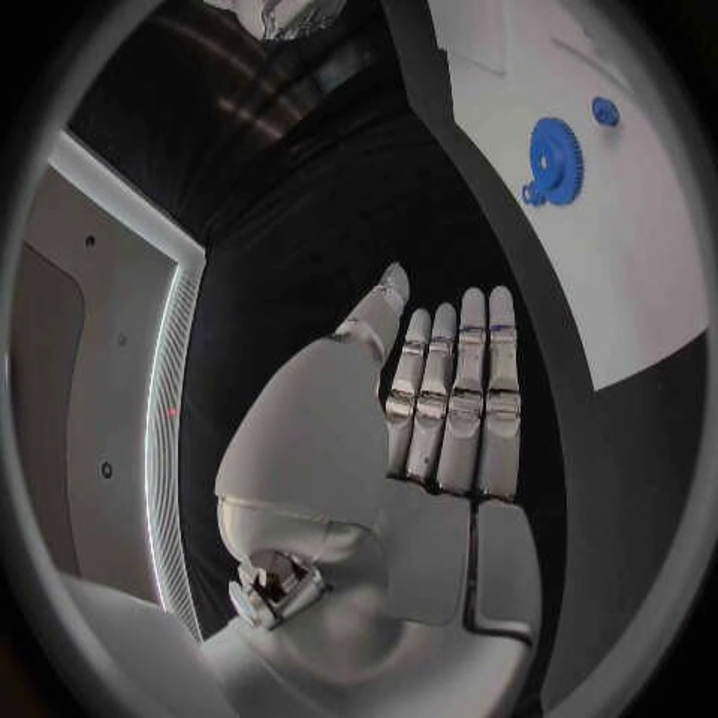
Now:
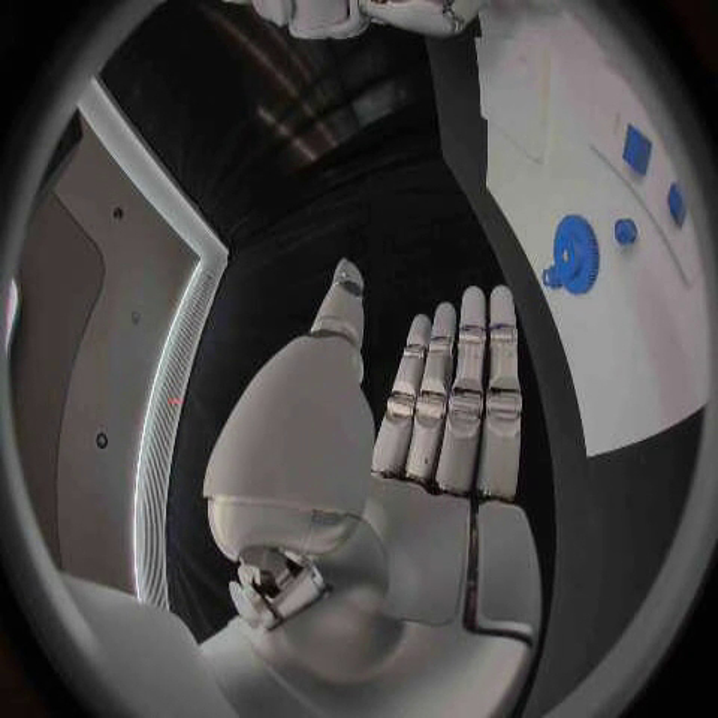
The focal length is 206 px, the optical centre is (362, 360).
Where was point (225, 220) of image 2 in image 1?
[197, 219]
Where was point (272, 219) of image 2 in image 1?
[245, 207]
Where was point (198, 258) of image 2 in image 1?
[175, 263]
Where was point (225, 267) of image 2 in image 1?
[203, 266]
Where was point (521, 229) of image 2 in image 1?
[494, 154]
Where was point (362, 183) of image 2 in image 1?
[332, 152]
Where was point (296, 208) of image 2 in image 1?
[268, 191]
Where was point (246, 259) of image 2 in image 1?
[222, 254]
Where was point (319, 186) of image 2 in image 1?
[288, 163]
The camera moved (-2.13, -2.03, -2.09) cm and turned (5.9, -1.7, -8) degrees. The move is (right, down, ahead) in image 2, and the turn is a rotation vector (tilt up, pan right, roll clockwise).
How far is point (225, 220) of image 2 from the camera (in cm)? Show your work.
In image 1: (197, 219)
Lens distortion: too large to triangulate
Depth by eye ≈ 153.8 cm
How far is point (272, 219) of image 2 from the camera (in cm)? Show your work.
In image 1: (245, 207)
Lens distortion: too large to triangulate
Depth by eye ≈ 147.6 cm
